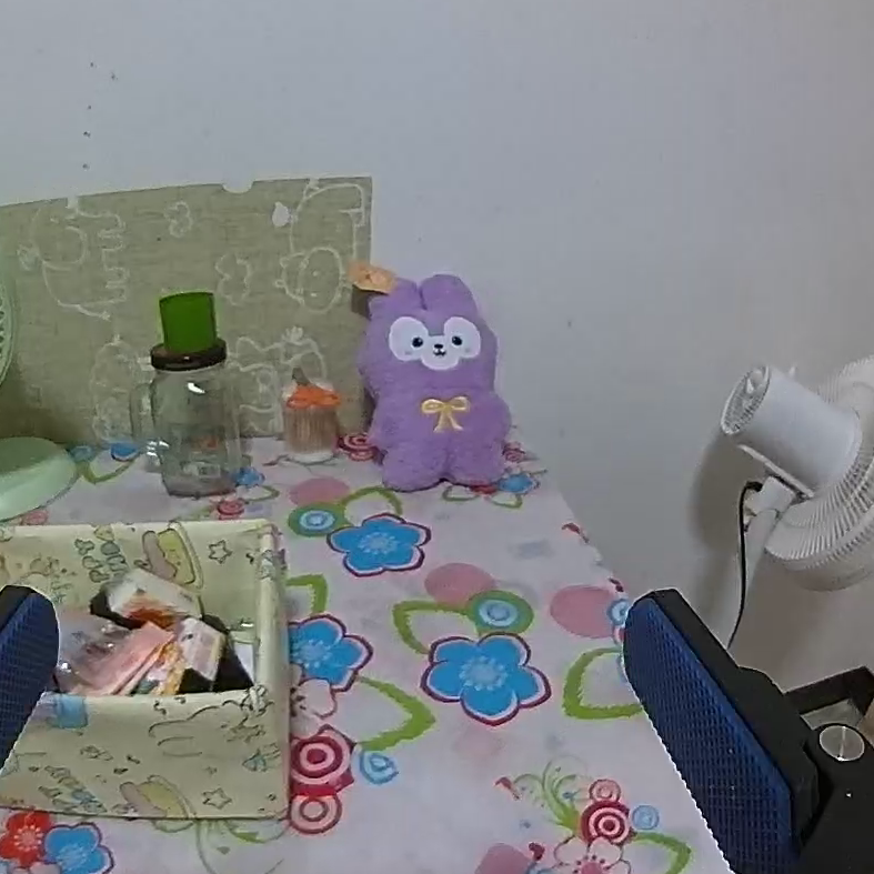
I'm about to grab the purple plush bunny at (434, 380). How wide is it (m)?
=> Maybe 0.124 metres.
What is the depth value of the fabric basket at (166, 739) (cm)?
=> 26.9 centimetres from the camera.
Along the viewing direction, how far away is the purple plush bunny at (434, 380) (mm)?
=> Somewhere near 634 millimetres.
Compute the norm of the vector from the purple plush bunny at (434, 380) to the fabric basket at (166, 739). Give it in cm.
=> About 43.5 centimetres apart.
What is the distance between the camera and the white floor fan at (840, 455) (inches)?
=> I'd estimate 23.7 inches.
